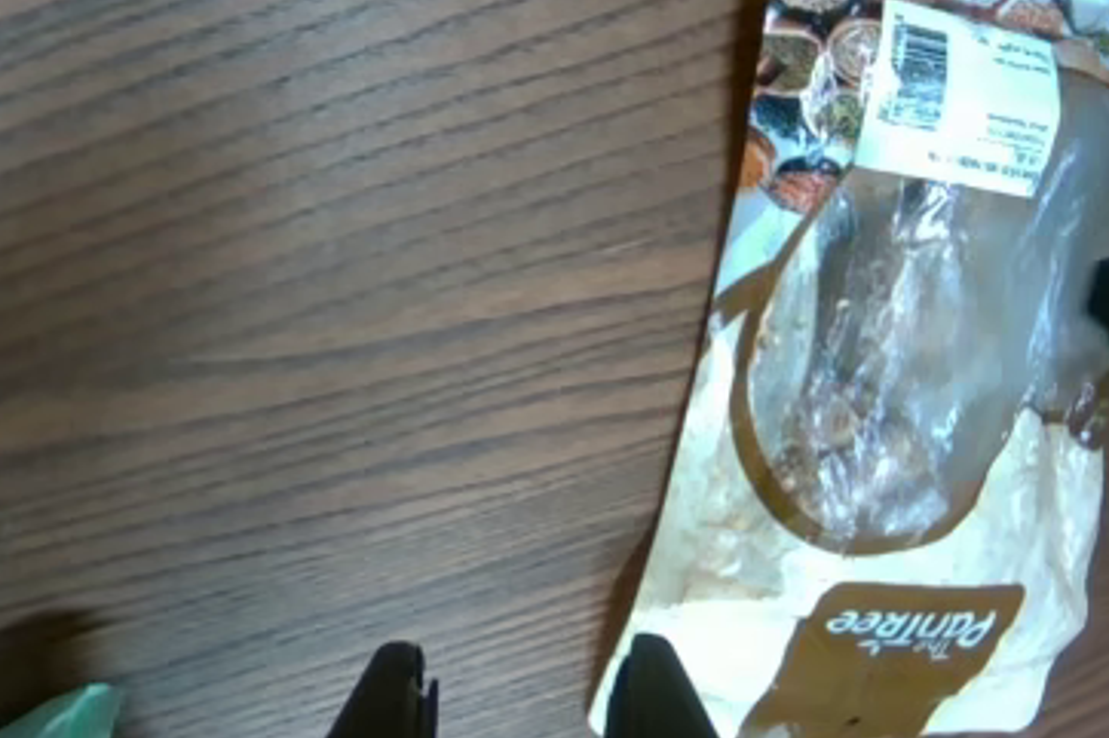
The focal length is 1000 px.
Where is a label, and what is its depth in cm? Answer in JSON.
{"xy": [963, 90], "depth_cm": 23.9}
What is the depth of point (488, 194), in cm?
24.1
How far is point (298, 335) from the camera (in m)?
0.237
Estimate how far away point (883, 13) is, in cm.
23.5
